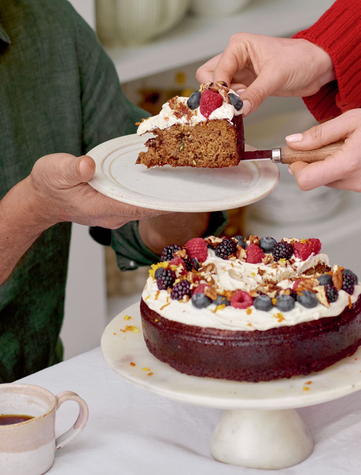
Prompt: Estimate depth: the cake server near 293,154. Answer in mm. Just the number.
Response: 790

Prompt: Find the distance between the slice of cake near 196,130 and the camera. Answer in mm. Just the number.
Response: 813

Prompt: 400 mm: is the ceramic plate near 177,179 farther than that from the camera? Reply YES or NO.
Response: YES

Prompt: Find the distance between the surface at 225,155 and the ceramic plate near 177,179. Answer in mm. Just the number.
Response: 60

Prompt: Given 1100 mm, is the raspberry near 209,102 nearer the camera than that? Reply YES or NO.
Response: YES

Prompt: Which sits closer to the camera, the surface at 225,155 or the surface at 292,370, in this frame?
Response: surface at 292,370

